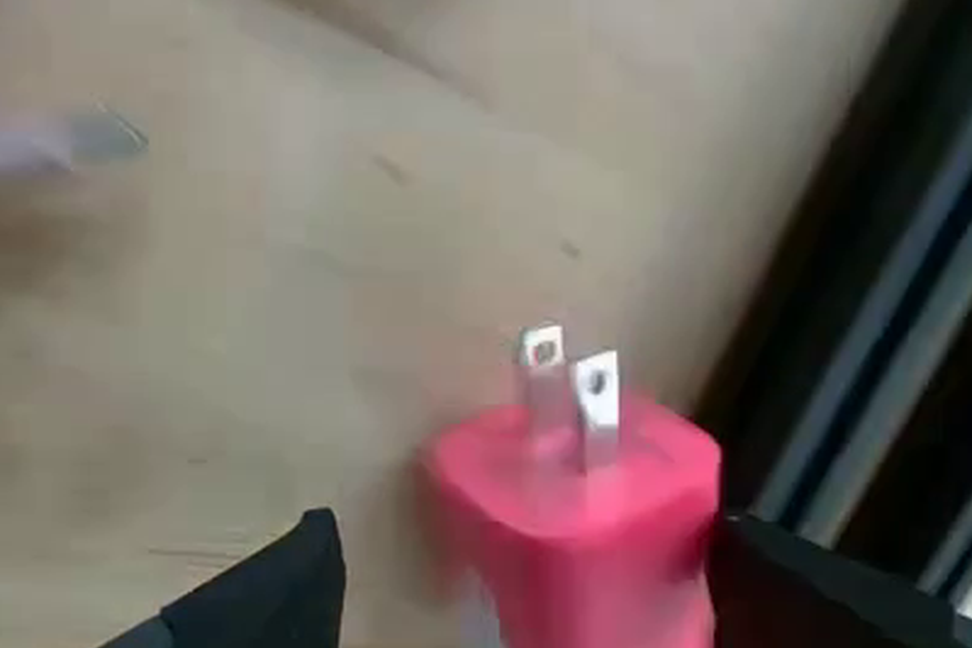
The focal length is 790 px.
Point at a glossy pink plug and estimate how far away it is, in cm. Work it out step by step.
Position in the image: (588, 561)
Endpoints: (481, 578), (720, 474)
Size in the image = √((720 − 481)² + (578 − 474)²) = 261 px
True size ≈ 3.5 cm
Distance from the camera = focal length × true size / size in the image = 790 × 3.5 / 261 = 10.6 cm
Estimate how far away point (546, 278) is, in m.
0.12
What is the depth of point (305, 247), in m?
0.11
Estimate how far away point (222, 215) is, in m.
0.10
